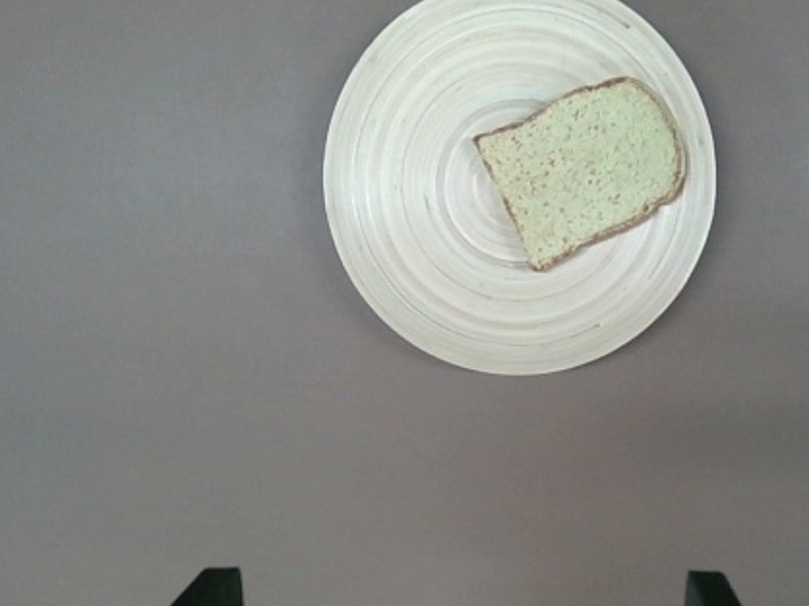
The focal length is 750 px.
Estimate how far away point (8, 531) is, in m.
0.670
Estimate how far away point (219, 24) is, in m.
0.604
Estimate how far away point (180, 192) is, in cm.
62.4
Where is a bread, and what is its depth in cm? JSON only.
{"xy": [589, 167], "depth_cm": 57.5}
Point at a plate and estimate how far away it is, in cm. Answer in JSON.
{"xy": [486, 51], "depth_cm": 58.0}
